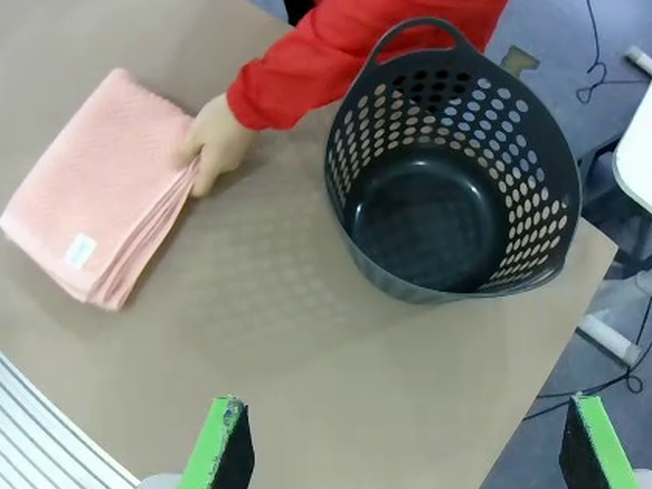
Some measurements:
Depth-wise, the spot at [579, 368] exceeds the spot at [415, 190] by 868 mm.
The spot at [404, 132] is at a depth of 652 mm.
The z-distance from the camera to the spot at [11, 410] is 772 mm.
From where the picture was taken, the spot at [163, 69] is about 752 mm away.
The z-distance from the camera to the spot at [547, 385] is 1561 mm.
